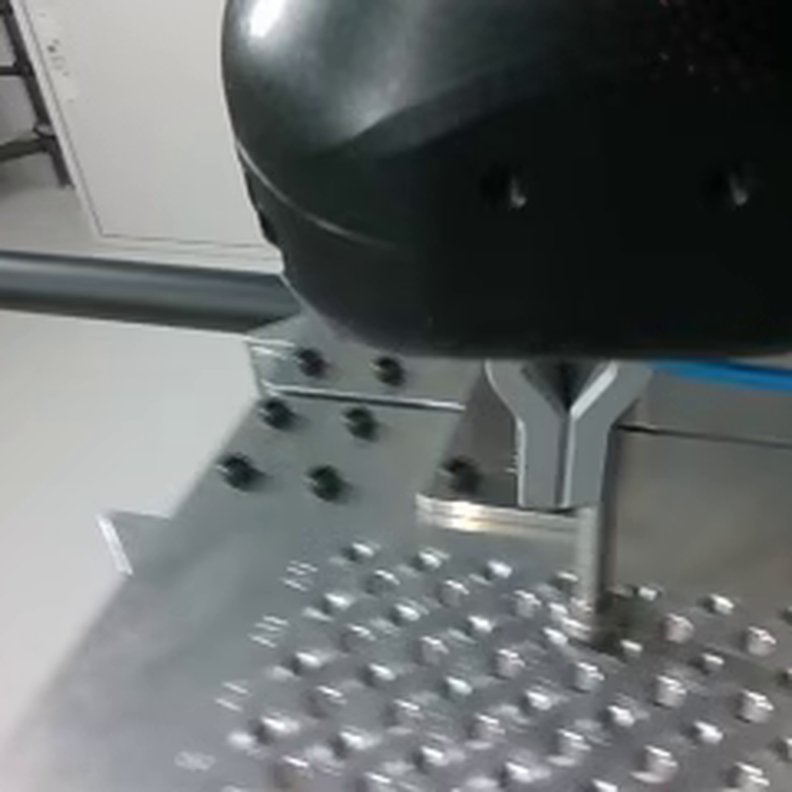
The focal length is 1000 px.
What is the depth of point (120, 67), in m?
1.633
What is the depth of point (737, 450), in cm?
31.3
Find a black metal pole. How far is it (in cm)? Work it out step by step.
Pixel: (80, 288)
Edge pixels: (32, 313), (38, 254)
Size in pixels = √((38 - 32)² + (313 - 254)²) = 59 px
Actual size ≈ 2.9 cm
Distance from the camera = focal length · actual size / size in pixels = 1000 · 2.9 / 59 = 49.2 cm
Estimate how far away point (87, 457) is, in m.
1.417
